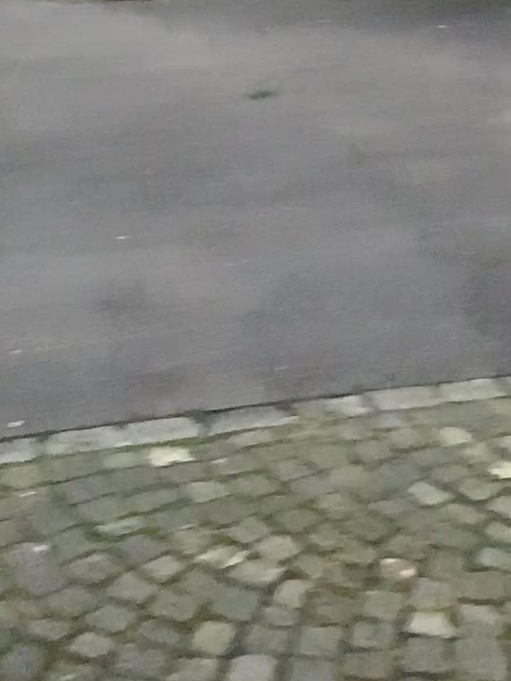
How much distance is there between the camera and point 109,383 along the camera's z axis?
134 inches

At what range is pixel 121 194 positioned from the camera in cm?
487

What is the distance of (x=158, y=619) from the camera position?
2.49 meters

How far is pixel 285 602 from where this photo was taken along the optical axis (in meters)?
2.54

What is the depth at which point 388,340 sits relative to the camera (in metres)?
3.65

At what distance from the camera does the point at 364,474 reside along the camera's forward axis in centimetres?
297

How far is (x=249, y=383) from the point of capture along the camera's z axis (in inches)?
134

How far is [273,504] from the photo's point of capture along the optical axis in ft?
9.36

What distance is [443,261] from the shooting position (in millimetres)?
4236
